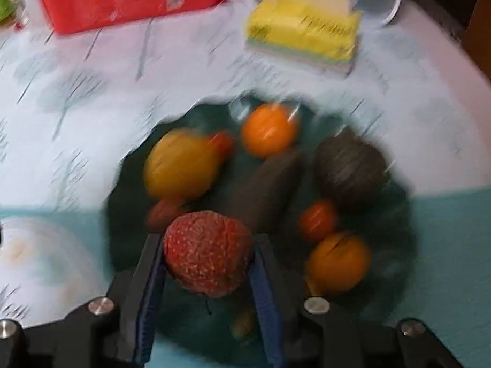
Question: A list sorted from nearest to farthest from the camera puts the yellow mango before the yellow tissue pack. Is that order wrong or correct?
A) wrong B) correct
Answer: B

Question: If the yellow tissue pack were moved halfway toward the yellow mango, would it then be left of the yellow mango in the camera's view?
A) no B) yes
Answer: A

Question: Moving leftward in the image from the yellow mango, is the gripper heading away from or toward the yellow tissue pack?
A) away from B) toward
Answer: A

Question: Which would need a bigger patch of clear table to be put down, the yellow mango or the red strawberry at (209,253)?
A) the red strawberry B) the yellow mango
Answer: B

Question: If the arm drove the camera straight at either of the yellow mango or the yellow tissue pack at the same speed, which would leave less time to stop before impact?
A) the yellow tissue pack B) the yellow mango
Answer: B

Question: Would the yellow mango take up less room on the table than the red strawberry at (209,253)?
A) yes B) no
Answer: B

